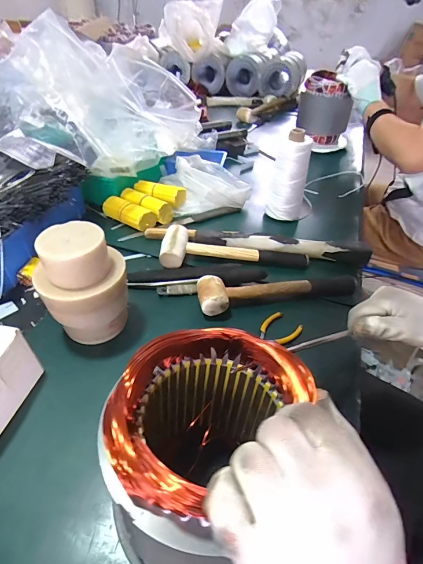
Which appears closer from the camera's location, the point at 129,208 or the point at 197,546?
the point at 197,546

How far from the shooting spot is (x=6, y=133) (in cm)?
55.3

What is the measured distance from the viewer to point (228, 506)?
148 millimetres

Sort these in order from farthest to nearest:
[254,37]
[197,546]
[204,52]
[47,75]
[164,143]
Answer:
[254,37] > [204,52] > [164,143] > [47,75] > [197,546]

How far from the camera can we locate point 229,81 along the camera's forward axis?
1.770m

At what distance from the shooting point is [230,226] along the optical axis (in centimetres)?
74.2

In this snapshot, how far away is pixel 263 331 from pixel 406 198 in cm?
86.9

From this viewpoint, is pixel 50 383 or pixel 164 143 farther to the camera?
pixel 164 143

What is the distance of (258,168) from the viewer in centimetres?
98.7

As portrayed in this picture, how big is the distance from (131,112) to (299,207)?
1.335 ft

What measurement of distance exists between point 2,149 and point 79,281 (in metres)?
0.349

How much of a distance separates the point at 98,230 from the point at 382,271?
1.060 meters

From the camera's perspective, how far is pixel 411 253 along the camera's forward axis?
110.0 cm

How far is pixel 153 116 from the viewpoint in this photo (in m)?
0.721

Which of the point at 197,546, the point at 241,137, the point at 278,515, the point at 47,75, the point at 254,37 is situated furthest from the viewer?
the point at 254,37

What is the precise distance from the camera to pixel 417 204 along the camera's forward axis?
1049mm

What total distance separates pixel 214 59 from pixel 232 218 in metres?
1.357

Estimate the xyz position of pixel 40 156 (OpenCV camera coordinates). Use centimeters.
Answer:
(-31.0, -22.5, 61.8)

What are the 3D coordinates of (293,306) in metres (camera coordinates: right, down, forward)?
(0.131, 0.041, 0.534)

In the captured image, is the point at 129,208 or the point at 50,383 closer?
the point at 50,383

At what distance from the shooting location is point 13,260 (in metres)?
0.529

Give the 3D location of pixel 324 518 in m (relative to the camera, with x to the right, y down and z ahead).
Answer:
(0.054, 0.112, 0.149)

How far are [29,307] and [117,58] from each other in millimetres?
479
